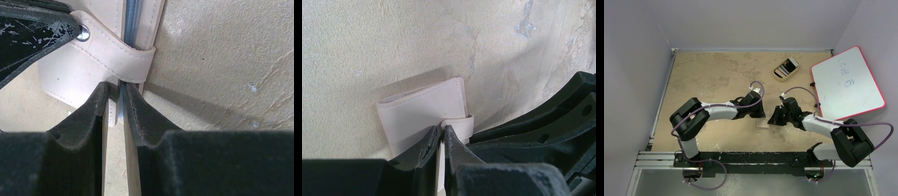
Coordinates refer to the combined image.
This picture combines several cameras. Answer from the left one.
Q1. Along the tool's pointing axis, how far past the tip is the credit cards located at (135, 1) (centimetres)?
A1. The credit cards located at (135, 1): 2.0 centimetres.

